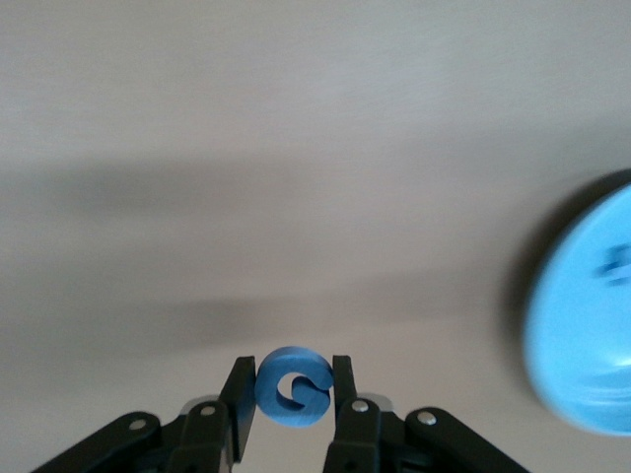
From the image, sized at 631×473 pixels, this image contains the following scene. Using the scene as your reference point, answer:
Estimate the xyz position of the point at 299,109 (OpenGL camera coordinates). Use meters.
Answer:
(-0.011, 0.073, -0.217)

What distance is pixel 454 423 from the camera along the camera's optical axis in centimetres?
10.5

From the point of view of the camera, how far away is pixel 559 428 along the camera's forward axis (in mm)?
301

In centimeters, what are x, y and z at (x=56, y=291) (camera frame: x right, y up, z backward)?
(-15.7, -3.2, -22.8)

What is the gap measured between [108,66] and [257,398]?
184mm

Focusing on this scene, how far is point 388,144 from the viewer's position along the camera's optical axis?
0.749 feet

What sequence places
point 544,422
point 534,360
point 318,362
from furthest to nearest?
point 544,422 > point 534,360 > point 318,362

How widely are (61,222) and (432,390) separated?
0.268 m

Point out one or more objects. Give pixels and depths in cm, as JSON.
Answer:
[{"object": "blue letter", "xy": [293, 386], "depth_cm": 15.1}]

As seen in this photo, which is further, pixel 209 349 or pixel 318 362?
pixel 209 349

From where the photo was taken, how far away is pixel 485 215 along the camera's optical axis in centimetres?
24.7

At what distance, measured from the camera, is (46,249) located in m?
0.221

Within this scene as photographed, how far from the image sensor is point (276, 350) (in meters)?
0.153

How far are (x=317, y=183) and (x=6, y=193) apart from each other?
17.5cm

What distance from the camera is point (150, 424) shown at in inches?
4.25

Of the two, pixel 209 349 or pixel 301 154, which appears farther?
pixel 209 349

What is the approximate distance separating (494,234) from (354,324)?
11.1 cm

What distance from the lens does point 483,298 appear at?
0.262 metres
